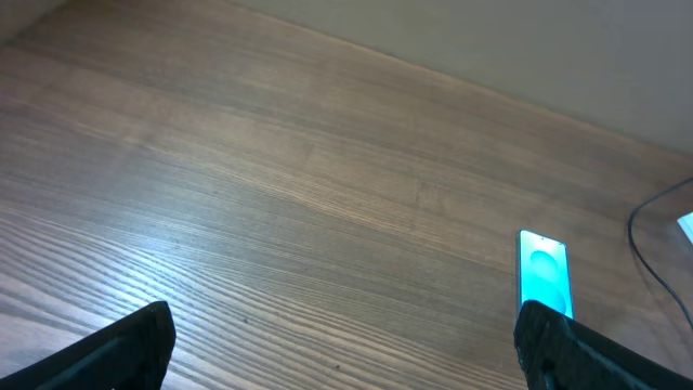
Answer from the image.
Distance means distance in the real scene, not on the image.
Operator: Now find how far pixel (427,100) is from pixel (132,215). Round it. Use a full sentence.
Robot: Going straight from pixel (132,215) to pixel (427,100) covers 19 inches.
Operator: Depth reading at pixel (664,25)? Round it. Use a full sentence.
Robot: The camera is separated from pixel (664,25) by 21 inches.
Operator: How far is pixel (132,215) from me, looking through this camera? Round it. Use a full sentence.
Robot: The camera's distance to pixel (132,215) comes out to 15 inches.
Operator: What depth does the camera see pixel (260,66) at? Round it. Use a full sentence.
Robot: Relative to the camera, pixel (260,66) sits at a depth of 23 inches.
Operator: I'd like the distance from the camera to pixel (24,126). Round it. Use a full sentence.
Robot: The camera's distance to pixel (24,126) comes out to 17 inches.
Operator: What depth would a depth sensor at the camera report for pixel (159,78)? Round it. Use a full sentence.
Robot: Seen from the camera, pixel (159,78) lies at a depth of 20 inches.
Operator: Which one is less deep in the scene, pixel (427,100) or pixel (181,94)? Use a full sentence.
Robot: Between pixel (181,94) and pixel (427,100), the nearer to the camera turns out to be pixel (181,94).
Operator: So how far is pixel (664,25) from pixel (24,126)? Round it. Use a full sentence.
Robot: The direct distance between pixel (664,25) and pixel (24,126) works out to 36 inches.
